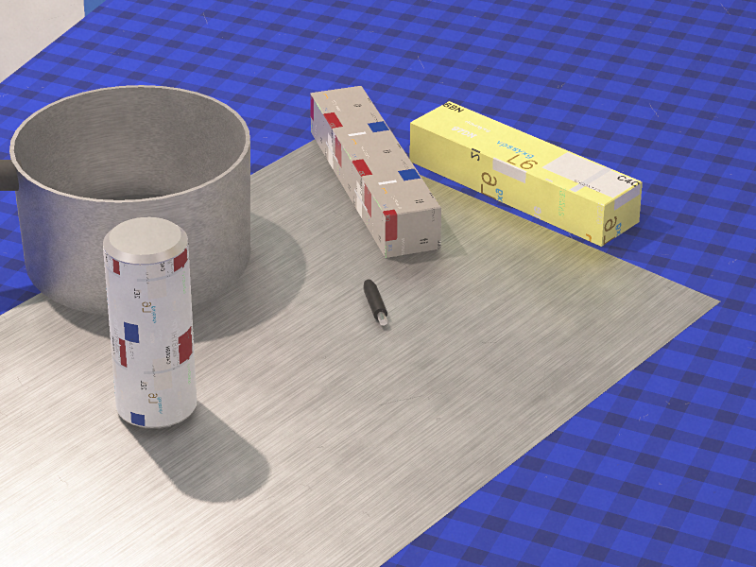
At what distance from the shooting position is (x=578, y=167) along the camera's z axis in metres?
1.597

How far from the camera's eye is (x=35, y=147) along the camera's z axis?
5.085 feet

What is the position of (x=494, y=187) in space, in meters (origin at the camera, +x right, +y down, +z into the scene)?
(0.089, -0.073, 1.622)

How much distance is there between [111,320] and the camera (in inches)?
53.11

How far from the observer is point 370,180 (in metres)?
1.579

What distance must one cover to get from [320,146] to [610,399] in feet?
1.279

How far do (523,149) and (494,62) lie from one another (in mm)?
218

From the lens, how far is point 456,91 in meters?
1.776

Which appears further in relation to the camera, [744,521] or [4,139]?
[4,139]

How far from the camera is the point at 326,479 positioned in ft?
4.392

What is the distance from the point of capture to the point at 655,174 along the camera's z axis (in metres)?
1.661

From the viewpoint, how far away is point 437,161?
1.654m

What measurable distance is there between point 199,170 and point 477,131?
21.8 cm

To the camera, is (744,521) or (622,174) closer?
(744,521)

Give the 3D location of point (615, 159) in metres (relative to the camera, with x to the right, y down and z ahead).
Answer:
(0.188, -0.098, 1.681)

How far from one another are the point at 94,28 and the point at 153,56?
0.077 m

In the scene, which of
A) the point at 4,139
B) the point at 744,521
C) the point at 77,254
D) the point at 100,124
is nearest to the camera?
the point at 744,521
